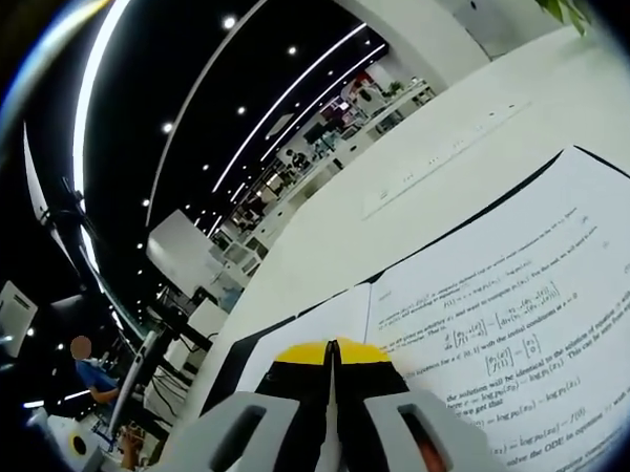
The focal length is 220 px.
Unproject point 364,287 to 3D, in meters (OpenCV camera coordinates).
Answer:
(0.038, 0.040, 0.163)

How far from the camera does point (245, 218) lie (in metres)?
5.145

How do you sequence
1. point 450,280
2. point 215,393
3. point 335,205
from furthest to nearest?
1. point 335,205
2. point 215,393
3. point 450,280

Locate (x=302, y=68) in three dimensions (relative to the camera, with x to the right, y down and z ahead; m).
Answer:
(-0.330, -3.706, 3.883)

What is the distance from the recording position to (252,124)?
4.446 metres

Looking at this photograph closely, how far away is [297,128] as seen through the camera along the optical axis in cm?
554.0

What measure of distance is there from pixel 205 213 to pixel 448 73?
18.248 ft

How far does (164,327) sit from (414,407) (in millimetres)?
522

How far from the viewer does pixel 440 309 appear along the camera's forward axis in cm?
9.4

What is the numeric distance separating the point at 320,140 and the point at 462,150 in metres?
5.274

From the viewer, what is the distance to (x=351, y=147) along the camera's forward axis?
2.050m

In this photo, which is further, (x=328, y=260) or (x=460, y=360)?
(x=328, y=260)

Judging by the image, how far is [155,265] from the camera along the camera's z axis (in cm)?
410.4

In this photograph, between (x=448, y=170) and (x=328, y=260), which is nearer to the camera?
(x=448, y=170)

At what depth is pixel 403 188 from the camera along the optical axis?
0.873ft

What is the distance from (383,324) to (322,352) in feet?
0.154

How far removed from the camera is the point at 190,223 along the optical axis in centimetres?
437.6

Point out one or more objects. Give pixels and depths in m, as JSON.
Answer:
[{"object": "printed page", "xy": [509, 315], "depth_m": 0.060}]
